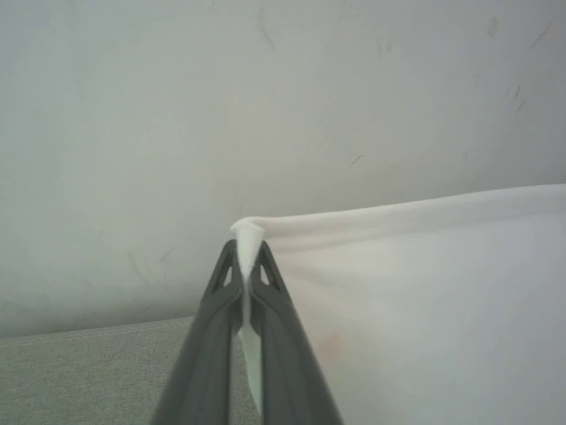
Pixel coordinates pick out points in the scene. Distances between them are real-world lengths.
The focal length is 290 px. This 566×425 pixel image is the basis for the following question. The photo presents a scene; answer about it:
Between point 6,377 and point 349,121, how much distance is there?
36.3 cm

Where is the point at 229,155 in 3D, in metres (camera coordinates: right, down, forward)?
(-0.050, -0.052, 0.265)

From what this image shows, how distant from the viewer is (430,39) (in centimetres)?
23.6

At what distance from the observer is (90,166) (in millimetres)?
241

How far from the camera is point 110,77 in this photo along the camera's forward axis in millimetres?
199

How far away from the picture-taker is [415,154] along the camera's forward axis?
1.032 feet

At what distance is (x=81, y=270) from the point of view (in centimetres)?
32.2

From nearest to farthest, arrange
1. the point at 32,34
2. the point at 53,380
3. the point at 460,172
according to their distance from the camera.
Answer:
the point at 32,34 → the point at 53,380 → the point at 460,172

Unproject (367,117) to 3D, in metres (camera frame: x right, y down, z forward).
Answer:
(0.076, -0.087, 0.271)

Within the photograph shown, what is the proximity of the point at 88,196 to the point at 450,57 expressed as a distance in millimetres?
347

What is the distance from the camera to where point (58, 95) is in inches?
7.78

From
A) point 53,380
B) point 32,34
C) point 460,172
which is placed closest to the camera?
point 32,34

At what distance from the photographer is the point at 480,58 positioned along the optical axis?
25.7 centimetres

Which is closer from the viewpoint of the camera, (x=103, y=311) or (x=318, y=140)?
(x=318, y=140)

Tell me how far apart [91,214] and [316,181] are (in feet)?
0.763

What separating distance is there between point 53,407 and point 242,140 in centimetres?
25.9

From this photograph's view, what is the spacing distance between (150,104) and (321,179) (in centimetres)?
17.8

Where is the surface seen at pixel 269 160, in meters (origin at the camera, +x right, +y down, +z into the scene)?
(-0.014, -0.049, 0.279)

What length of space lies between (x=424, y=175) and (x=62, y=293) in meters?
0.457

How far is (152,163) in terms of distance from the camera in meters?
0.253

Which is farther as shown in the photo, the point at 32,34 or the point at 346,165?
the point at 346,165

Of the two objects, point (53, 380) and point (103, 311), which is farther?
point (103, 311)

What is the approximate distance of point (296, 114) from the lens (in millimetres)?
253
